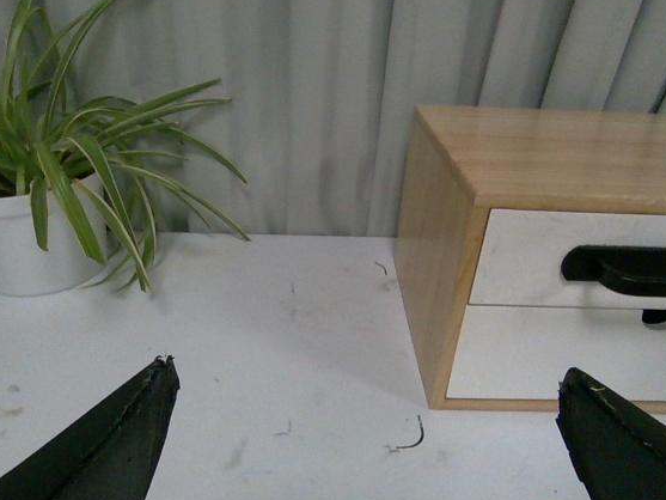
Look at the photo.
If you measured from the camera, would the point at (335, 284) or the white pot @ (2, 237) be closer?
The white pot @ (2, 237).
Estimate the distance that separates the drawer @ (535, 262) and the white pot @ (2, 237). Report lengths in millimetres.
518 millimetres.
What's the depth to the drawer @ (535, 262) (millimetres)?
348 millimetres.
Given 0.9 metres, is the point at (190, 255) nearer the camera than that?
Yes.
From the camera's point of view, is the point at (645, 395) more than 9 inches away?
Yes.
